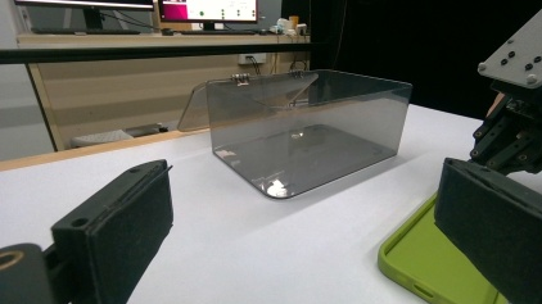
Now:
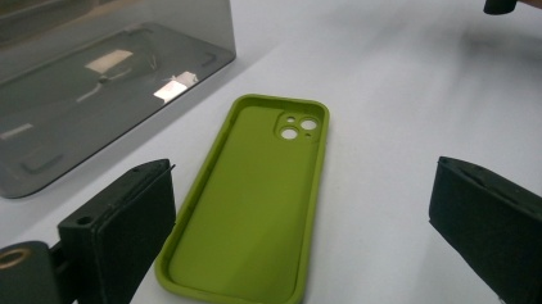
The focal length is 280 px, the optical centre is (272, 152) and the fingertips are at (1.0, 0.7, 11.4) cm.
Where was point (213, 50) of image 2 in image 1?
[379, 147]
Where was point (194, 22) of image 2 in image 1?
[366, 128]
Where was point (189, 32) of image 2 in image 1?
[357, 134]
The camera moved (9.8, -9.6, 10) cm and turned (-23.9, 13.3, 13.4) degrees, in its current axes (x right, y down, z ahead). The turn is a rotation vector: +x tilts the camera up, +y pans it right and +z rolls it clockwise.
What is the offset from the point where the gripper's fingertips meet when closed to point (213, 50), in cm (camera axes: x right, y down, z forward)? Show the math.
Same point in image 1: (379, 147)
Lens distortion: small
Corrected for the turn = (379, 147) rotated by (23.9, -13.3, -13.4) degrees = (299, 7)
Disparity in x = 299 - 213 = 86 px
Pixels from centre = 299 - 272 = 27 px
Depth = (focal length · move right - pixels from centre · move ahead) / disparity = (280 · 9.8 - 27 · 10) / 86 = (2744 - 270) / 86 = 2474 / 86 = 28.8 cm
Right of the camera = (x - centre x) · depth / focal length = (213 - 272) · 28.8 / 280 = -6.1 cm
Down from the camera = (y - centre y) · depth / focal length = (50 - 152) · 28.8 / 280 = -10.5 cm
Offset = (right, down, depth) - fingertips = (-6.1, -10.5, 28.8) - (1.0, 0.7, 11.4) = (-7.1, -11.2, 17.4) cm
Between the fingers? no
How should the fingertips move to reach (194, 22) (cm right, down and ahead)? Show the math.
Same point in image 1: (366, 128)
Lens distortion: small
Corrected for the turn = (366, 128) rotated by (23.9, -13.3, -13.4) degrees = (282, -13)
Disparity in x = 282 - 194 = 88 px
Pixels from centre = 282 - 272 = 10 px
Depth = (focal length · move right - pixels from centre · move ahead) / disparity = (280 · 9.8 - 10 · 10) / 88 = (2744 - 100) / 88 = 2644 / 88 = 30.0 cm
Right of the camera ≈ -8.4 cm
Down from the camera ≈ -14.1 cm
Offset = (right, down, depth) - fingertips = (-8.4, -14.1, 30.0) - (1.0, 0.7, 11.4) = (-9.4, -14.8, 18.6) cm
Between the fingers? no
